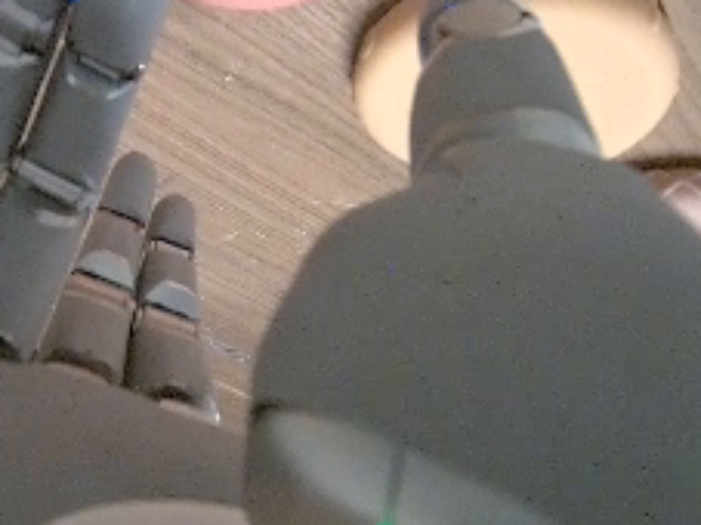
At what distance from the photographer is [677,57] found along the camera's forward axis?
0.800 feet

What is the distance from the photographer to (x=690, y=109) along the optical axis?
0.27 meters

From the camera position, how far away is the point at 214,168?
326mm

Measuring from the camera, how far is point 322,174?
32.3cm

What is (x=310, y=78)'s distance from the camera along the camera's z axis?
263mm

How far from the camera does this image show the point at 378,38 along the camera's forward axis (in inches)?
8.95

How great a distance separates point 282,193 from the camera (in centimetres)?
34.1

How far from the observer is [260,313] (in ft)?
1.63
